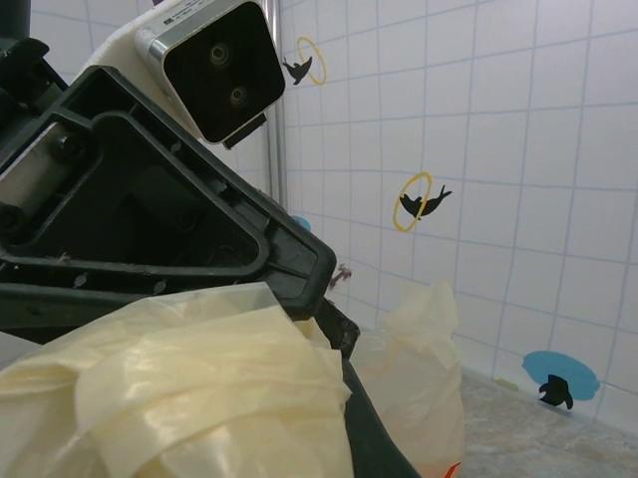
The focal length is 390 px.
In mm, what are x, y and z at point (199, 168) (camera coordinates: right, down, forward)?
(-28, -16, 90)

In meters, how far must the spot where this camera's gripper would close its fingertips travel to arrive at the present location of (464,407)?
0.474

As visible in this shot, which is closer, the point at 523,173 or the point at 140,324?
the point at 140,324

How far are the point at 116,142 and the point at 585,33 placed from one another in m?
0.530

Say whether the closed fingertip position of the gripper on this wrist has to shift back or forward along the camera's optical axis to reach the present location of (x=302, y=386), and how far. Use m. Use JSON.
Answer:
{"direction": "back", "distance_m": 0.033}

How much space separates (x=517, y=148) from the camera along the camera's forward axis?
0.506 meters

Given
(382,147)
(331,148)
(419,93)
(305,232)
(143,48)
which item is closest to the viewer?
(305,232)

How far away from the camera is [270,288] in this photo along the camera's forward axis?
0.253 feet

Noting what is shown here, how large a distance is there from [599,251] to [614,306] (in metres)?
0.067

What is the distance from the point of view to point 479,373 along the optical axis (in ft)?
1.947

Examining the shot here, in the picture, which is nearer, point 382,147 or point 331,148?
point 382,147

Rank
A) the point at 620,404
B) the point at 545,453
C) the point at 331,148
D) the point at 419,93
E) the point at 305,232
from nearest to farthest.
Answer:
1. the point at 305,232
2. the point at 545,453
3. the point at 620,404
4. the point at 419,93
5. the point at 331,148

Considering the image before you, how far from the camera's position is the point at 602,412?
1.588 feet

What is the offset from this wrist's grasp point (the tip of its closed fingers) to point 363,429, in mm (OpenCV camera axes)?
(4, -4, -33)

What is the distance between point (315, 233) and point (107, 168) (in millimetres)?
724

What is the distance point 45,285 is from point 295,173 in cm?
76.4

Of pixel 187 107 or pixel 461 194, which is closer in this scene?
pixel 187 107

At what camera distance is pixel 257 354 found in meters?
0.063

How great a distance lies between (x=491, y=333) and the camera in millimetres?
575

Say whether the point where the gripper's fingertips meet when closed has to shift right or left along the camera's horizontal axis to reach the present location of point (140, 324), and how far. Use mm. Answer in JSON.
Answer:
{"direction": "left", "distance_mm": 33}

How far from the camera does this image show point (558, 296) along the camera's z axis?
1.640ft

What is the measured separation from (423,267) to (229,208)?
0.590 m

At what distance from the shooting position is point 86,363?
0.198ft

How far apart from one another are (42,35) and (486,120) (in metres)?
0.632

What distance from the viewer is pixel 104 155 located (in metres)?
0.091

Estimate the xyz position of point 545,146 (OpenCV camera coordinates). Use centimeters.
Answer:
(27.8, -11.6, 48.2)

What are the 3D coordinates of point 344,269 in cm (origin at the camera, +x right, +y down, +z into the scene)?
(4.3, 5.9, 77.3)
